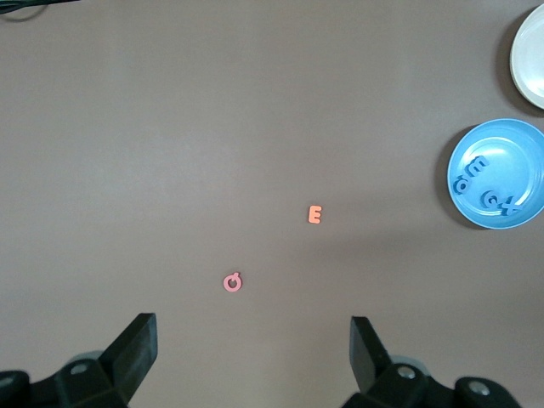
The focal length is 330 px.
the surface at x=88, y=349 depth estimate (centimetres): 64
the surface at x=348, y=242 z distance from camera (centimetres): 62
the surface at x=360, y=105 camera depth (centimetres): 60
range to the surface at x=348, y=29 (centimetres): 59
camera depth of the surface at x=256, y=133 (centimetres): 61
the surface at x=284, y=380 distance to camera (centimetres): 64
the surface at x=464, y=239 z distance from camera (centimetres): 62
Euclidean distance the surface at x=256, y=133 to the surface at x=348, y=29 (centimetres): 25
